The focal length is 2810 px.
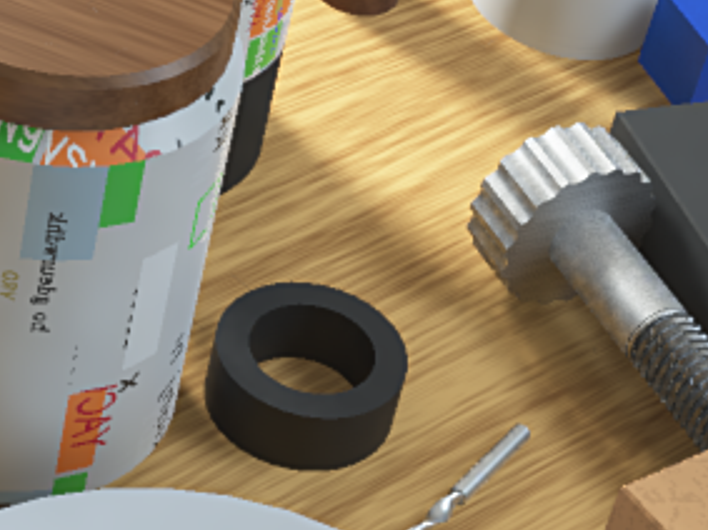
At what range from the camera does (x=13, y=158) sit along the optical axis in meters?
0.594

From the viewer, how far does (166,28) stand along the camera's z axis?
604mm

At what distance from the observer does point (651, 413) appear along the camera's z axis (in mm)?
738

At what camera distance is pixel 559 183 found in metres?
0.729

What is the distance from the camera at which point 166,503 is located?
65.2 cm
